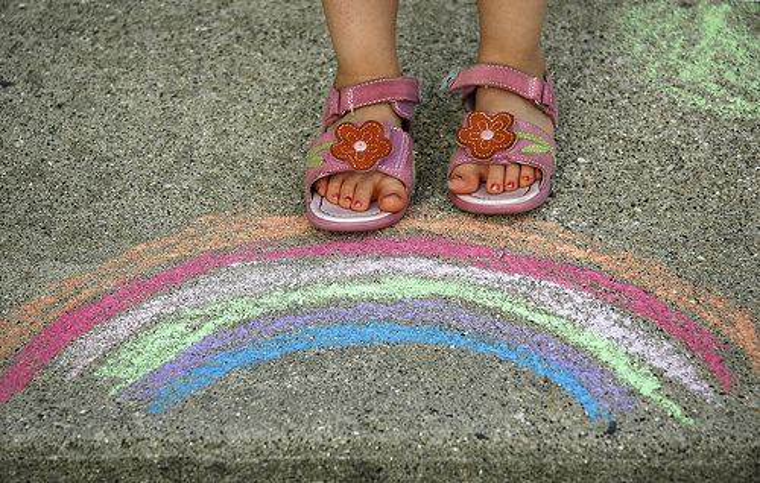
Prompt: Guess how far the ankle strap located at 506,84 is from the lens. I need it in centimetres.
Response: 67.0cm

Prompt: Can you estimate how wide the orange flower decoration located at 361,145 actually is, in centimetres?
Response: 4.0cm

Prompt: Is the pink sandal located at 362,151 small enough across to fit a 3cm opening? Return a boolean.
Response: false

